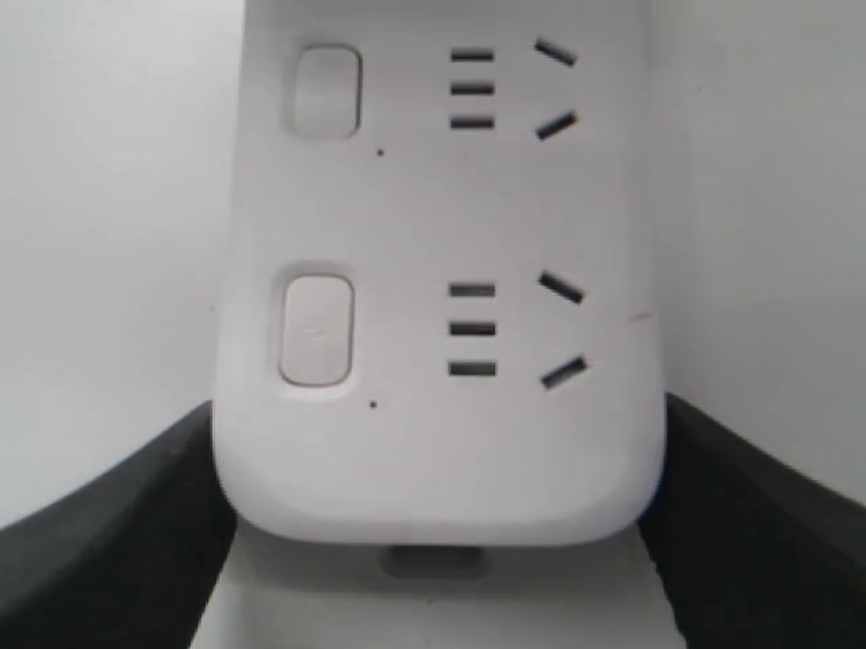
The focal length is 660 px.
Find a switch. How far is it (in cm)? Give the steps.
Position in the image: (329, 68)
Opposite edges: (295, 92), (359, 94)
Size in pixels = √((359 − 295)² + (94 − 92)²) = 64 px
Real size ≈ 1.1 cm
Distance = focal length × real size ÷ size in pixels = 660 × 1.1 ÷ 64 = 11.3 cm
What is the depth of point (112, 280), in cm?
14.1
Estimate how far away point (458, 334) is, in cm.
10.6
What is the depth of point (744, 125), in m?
0.149
